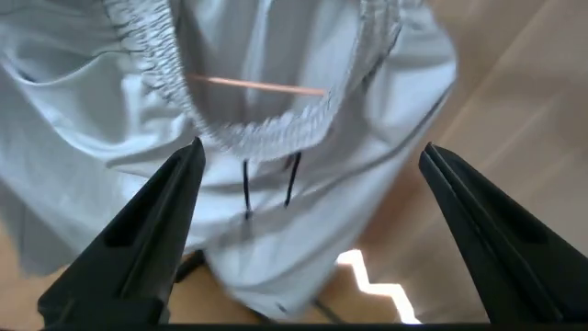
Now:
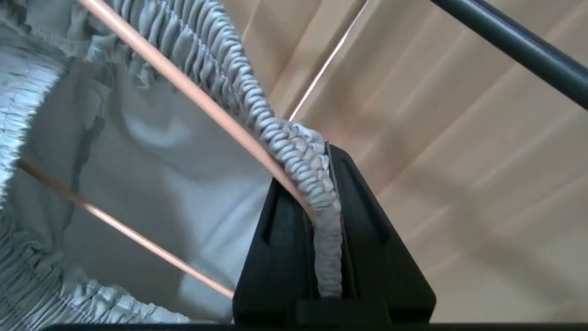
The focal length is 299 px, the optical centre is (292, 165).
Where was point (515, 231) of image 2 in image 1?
out of view
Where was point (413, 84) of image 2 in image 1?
out of view
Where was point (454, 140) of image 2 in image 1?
[555, 26]
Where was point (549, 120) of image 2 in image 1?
out of view
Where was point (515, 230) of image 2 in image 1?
out of view
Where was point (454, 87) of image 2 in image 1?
out of view
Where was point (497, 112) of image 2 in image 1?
out of view
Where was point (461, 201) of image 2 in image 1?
[573, 98]
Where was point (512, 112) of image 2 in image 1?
out of view
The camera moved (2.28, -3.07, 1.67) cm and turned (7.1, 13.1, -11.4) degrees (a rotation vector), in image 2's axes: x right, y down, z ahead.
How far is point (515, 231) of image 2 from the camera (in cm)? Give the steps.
Match in image 1: out of view, so can't triangulate
Depth by eye ~ 52.3 cm
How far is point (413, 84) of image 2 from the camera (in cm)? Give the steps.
Match in image 1: out of view, so can't triangulate
Depth by eye ~ 50.4 cm
